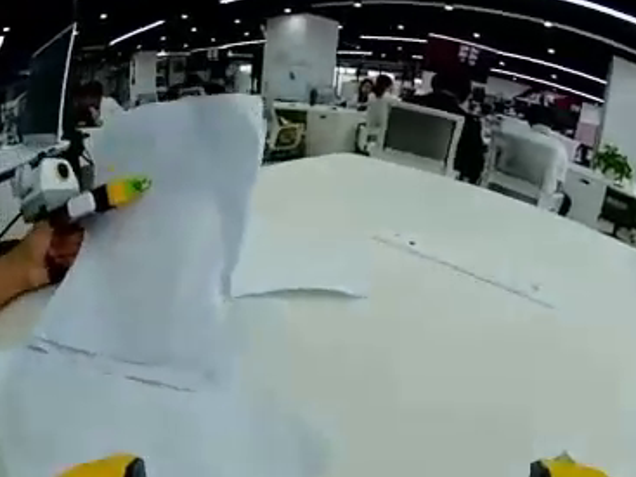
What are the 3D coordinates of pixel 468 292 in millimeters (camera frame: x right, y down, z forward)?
(190, 63, 429)

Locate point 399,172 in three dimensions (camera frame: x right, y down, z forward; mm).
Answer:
(233, -196, 1035)

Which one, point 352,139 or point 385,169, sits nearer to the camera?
point 385,169

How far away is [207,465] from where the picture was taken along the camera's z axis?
0.643ft

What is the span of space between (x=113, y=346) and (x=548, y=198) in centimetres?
249.6

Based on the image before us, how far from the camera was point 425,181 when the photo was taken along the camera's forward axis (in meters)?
0.978

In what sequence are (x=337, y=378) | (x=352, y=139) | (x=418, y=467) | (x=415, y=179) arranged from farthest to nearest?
(x=352, y=139) → (x=415, y=179) → (x=337, y=378) → (x=418, y=467)

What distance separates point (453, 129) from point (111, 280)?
1.839 metres

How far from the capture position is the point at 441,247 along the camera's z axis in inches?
21.77

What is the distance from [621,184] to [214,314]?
3.369 metres

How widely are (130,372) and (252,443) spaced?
129 mm

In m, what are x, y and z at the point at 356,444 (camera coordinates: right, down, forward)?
(0.025, 0.141, 0.221)

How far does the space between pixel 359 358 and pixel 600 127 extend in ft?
19.185

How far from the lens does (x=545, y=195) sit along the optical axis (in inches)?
80.49

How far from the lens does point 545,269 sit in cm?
51.8

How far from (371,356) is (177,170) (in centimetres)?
27.9

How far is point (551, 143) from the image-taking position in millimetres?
1969

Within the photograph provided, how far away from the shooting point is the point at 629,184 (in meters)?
2.339

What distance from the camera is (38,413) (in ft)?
0.681

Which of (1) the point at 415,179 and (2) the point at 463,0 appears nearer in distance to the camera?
(1) the point at 415,179

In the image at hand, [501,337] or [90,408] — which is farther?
[501,337]

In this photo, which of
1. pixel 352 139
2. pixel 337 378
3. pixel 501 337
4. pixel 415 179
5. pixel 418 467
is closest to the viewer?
pixel 418 467

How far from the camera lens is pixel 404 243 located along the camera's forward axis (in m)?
0.552
